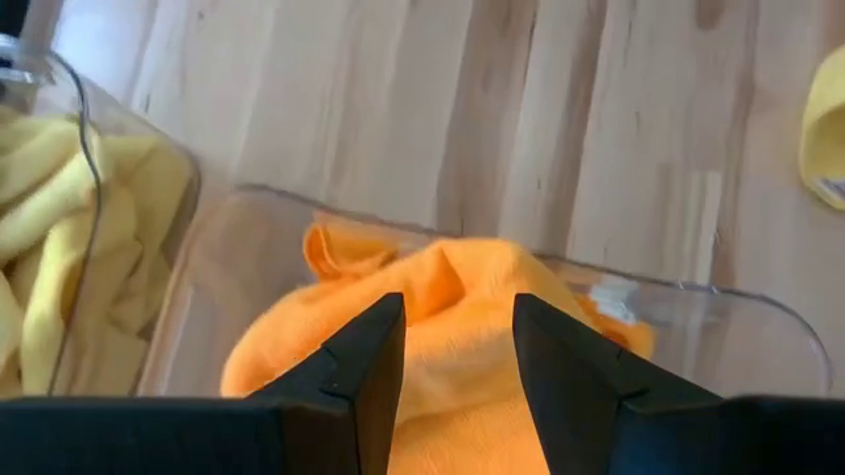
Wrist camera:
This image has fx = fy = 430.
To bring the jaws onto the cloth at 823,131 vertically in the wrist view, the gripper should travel 1.3in up.
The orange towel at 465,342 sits 3.3in from the gripper's fingertips.
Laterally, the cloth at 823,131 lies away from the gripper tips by 8.5in right.
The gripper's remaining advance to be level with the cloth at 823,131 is 6.0in.
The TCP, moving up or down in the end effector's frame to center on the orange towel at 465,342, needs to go 2.0in down.
